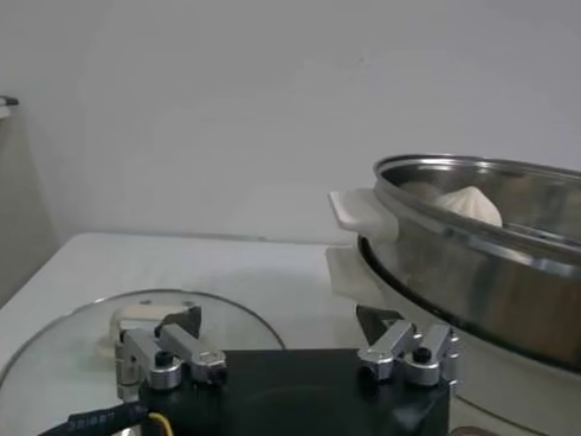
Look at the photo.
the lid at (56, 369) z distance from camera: 37.0 cm
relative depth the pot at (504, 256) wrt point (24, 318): -19.6 cm
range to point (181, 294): 51.9 cm
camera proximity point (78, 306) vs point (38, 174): point (78, 306)
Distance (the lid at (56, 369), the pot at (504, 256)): 40.6 cm
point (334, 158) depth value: 68.0 cm
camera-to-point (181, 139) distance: 63.6 cm
